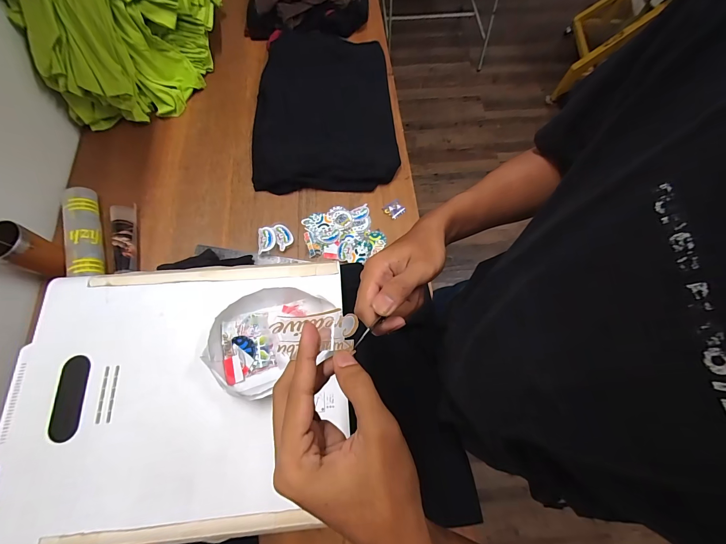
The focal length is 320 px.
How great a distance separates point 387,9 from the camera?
222.3 centimetres

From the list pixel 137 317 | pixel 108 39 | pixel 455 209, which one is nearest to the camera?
pixel 455 209

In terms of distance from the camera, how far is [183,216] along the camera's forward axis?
77.5 centimetres

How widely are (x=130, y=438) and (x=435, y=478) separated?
0.487 meters

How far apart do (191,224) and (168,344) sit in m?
0.365

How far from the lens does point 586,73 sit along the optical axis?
1859mm

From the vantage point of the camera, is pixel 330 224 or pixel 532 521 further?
pixel 532 521

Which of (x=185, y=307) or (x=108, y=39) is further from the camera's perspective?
(x=108, y=39)

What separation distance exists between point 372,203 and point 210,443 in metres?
0.605

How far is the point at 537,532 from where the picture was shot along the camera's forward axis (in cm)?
124.3

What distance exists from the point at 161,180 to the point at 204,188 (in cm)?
12.1

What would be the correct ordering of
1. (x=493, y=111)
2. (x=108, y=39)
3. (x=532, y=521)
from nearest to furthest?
(x=108, y=39)
(x=532, y=521)
(x=493, y=111)

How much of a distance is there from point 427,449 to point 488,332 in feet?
0.944

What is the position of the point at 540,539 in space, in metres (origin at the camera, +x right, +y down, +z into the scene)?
(0.690, 1.046, 1.229)

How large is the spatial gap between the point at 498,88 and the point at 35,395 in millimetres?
2576

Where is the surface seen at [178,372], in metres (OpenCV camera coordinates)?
(-0.294, 0.160, 0.502)

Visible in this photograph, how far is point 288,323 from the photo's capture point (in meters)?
0.235

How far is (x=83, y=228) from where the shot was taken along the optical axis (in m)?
0.712

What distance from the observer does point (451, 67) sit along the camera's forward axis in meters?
2.153

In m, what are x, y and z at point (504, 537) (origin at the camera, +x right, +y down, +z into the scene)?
(0.552, 1.038, 1.232)

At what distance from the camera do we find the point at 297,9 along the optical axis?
94.4cm

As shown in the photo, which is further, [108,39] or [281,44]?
[281,44]

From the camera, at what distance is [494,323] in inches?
14.64
